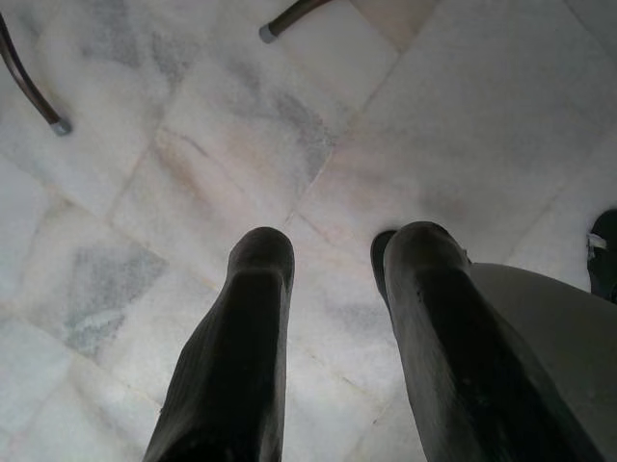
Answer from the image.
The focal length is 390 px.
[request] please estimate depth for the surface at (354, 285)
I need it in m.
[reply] ~0.592 meters
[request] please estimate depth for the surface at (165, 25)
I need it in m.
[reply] ~0.598 meters
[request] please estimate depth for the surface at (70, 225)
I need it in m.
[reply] ~0.640 meters
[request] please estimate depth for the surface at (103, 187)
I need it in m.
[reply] ~0.628 meters
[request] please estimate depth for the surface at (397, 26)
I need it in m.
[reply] ~0.557 meters
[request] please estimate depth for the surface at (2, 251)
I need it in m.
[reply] ~0.660 meters
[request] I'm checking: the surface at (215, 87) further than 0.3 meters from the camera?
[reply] Yes
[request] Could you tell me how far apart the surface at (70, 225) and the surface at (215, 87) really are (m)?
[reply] ~0.329 meters
